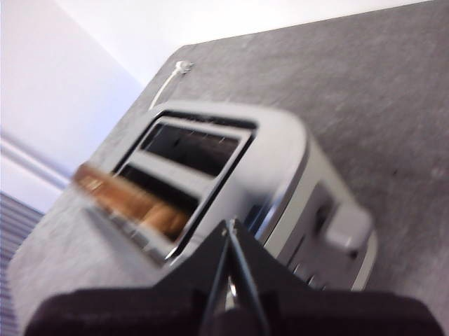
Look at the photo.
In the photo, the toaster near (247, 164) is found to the right of the gripper.
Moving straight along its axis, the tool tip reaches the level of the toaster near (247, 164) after 9.7 cm.
